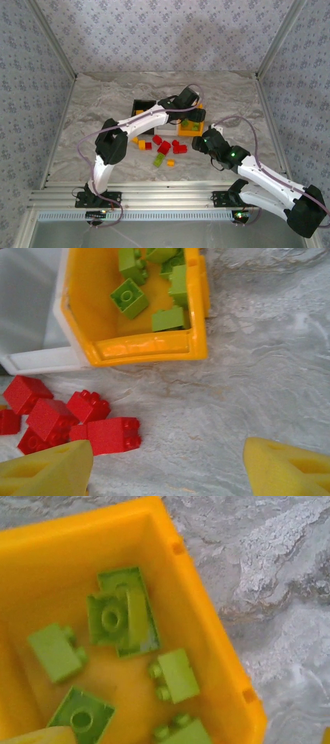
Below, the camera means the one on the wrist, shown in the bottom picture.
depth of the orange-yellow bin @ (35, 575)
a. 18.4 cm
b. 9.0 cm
a
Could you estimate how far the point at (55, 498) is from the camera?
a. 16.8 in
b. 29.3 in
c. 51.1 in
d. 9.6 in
d
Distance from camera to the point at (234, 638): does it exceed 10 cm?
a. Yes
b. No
a
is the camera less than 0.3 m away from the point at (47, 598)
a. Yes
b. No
a
